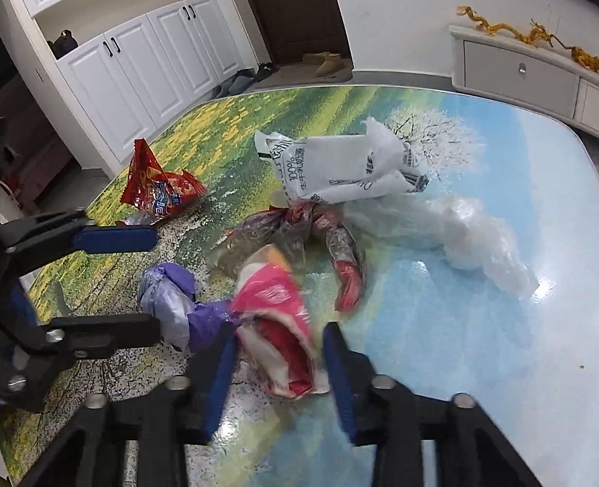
point (221, 56) distance from viewpoint:
1880mm
point (359, 37) distance from lens:
1260mm
point (122, 427) range from camera:
55mm
closer to camera (point (89, 391) vs point (475, 225)):
Point (475, 225)
spatial distance point (426, 153) to point (475, 225):
106mm
point (380, 181) range from camera:
137mm
Distance (point (221, 56), point (380, 181)):
2415mm
